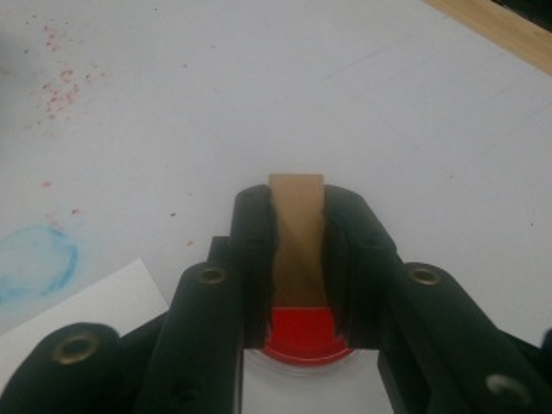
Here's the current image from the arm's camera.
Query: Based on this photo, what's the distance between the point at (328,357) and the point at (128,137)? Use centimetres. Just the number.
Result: 18.6
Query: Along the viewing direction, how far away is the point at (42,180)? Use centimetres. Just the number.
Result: 22.5
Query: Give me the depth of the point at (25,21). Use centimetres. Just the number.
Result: 31.0
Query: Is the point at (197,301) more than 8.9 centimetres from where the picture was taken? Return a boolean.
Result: False
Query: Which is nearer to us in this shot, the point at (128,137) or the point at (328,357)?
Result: point at (328,357)
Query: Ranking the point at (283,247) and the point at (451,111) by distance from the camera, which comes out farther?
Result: point at (451,111)
